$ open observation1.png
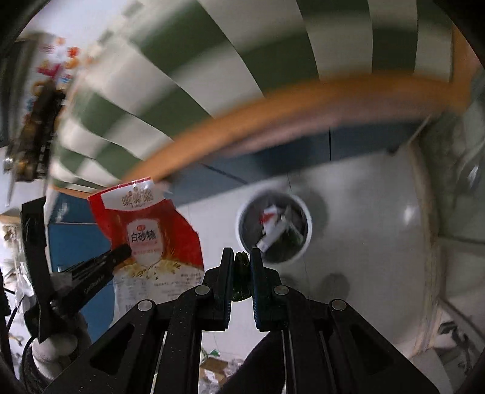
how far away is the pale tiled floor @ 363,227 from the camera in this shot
63.6 cm
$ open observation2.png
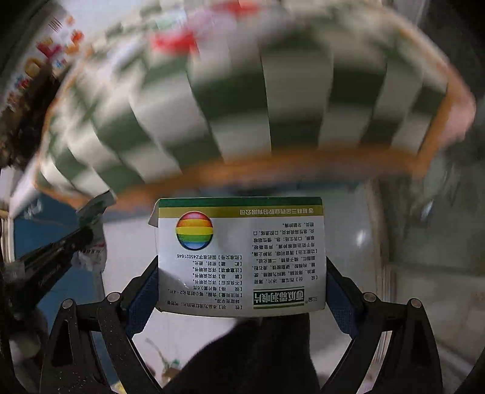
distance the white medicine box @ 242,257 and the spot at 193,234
2.9 cm
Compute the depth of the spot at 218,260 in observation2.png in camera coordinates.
9.4 cm
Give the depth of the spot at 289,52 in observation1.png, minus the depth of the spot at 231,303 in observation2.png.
4.4 cm
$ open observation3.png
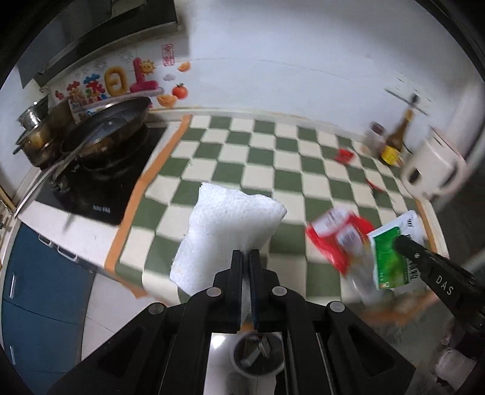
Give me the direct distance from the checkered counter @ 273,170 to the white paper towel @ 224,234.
35.8 cm
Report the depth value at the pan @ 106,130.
38.9 cm
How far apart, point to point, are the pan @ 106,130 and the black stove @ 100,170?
11.8 cm
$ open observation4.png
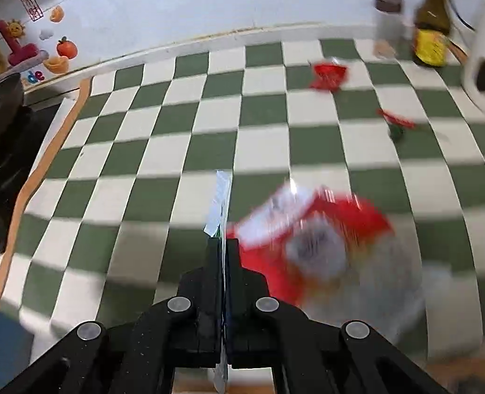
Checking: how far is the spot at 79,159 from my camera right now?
45.6 cm
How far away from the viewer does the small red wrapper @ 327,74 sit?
41.2 cm
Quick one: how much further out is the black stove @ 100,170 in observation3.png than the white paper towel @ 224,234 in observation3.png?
24.5 cm
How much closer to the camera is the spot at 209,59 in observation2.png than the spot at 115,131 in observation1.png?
8.3 cm
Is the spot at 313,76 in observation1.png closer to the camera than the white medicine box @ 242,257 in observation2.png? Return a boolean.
false
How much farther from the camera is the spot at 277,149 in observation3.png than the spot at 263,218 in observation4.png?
18.6 cm
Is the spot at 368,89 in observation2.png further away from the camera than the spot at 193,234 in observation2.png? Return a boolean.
true
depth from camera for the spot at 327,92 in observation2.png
14.4 cm
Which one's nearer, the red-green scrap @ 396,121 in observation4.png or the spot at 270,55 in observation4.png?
the red-green scrap @ 396,121 in observation4.png
